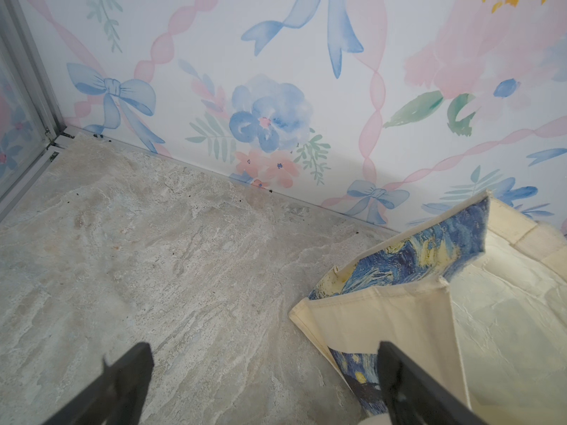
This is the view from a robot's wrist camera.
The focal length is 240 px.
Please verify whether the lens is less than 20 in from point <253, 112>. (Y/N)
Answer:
Y
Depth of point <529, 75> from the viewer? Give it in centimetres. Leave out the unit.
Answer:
38.7
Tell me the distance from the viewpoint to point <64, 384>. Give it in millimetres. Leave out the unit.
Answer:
257
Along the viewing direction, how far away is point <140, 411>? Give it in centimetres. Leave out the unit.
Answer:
8.0
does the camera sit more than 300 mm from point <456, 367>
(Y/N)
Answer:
N
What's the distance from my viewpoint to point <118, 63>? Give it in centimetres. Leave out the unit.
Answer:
36.6
